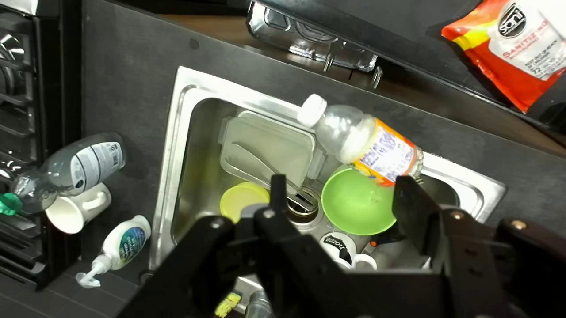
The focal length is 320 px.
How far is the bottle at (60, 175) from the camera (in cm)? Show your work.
True size ≈ 7.0 cm
Opposite edges: (50, 157), (72, 196)
Apparent size = √((72 - 50)² + (196 - 157)²) = 45 px
Depth = focal length · true size / apparent size = 320 · 7.0 / 45 = 49.8 cm
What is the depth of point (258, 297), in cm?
78.0
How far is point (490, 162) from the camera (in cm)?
48.0
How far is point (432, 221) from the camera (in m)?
0.13
